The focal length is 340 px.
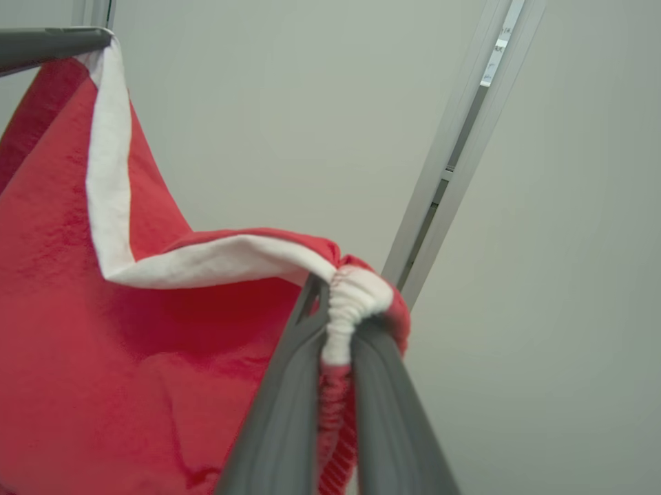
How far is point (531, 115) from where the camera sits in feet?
1.72

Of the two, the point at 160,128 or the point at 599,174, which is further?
the point at 160,128

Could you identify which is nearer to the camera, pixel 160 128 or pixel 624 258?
pixel 624 258

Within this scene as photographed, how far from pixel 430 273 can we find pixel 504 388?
0.23m

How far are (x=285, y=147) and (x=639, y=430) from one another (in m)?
0.79

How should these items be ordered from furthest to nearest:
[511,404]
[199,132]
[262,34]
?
[199,132] > [262,34] > [511,404]

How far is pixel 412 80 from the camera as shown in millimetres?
597

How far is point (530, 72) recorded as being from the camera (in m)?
0.52

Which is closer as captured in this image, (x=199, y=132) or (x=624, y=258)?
(x=624, y=258)

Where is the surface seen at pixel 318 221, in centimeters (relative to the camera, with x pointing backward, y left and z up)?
(-71.0, 2.5, 5.5)

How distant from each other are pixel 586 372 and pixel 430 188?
0.39 metres

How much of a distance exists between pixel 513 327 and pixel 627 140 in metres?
0.33

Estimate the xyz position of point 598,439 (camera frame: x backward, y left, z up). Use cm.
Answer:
(-53.5, -43.2, -31.0)

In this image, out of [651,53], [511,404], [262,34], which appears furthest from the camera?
[262,34]

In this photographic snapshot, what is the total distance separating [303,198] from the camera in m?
0.72

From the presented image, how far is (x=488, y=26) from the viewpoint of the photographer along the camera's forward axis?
53.4 centimetres

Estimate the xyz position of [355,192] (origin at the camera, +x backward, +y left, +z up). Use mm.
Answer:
(-667, -50, 109)

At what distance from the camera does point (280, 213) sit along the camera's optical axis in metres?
0.75

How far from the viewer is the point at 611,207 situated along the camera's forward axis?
0.49 meters

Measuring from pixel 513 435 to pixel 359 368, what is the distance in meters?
0.68

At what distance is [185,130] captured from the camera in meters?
0.84

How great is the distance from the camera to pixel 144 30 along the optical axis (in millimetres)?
863

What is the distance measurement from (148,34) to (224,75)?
0.30 m
